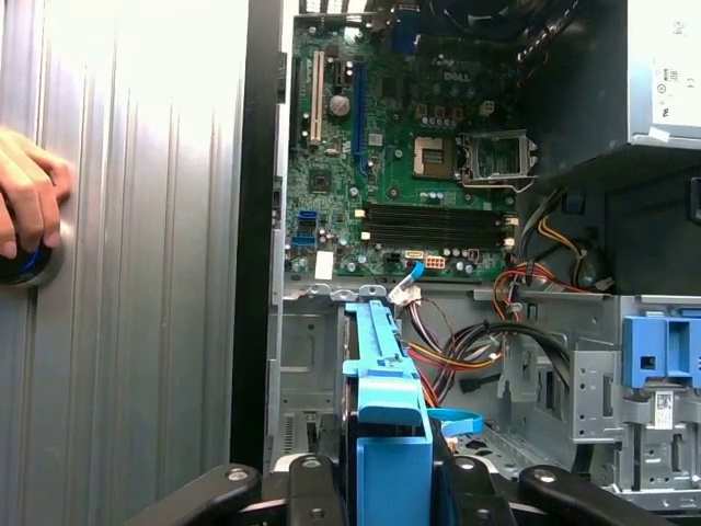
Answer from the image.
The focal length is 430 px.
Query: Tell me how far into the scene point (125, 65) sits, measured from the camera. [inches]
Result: About 16.3 inches from the camera.
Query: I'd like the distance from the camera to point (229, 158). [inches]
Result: 16.7 inches or so.
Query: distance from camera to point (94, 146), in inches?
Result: Around 16.1 inches.
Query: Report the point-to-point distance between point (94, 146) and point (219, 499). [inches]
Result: About 16.4 inches, straight-line.
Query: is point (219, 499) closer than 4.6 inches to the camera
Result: yes
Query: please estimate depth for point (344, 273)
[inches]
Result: 16.3 inches or so.
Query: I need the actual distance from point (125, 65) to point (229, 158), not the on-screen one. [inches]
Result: Estimated: 5.2 inches.
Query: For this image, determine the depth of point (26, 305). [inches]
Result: That's 15.5 inches.
